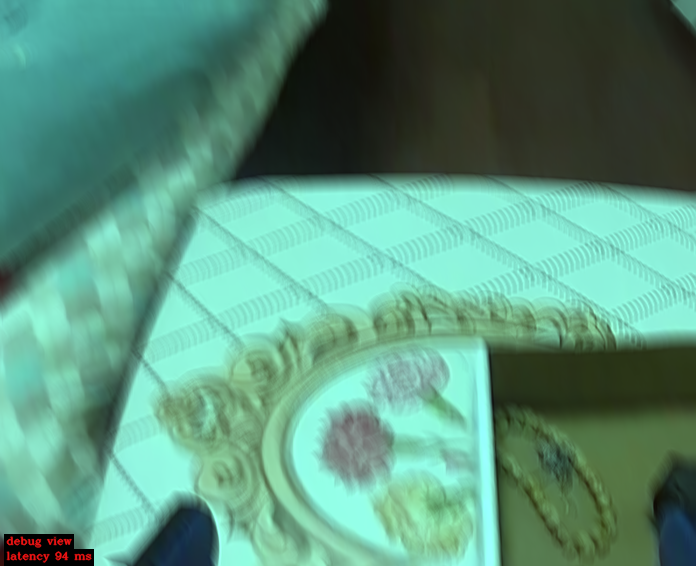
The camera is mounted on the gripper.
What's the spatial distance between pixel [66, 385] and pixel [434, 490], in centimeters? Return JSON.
{"result_cm": 27.6}
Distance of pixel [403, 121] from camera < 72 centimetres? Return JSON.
{"result": false}
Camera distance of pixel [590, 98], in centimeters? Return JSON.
{"result_cm": 129.1}
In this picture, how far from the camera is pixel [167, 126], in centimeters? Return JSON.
{"result_cm": 49.8}
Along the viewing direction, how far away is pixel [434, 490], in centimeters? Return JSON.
{"result_cm": 27.7}
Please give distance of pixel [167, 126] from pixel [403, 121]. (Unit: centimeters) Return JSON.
{"result_cm": 87.7}
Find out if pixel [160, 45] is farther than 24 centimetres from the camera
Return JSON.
{"result": true}
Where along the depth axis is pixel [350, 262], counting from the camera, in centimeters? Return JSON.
{"result_cm": 39.1}
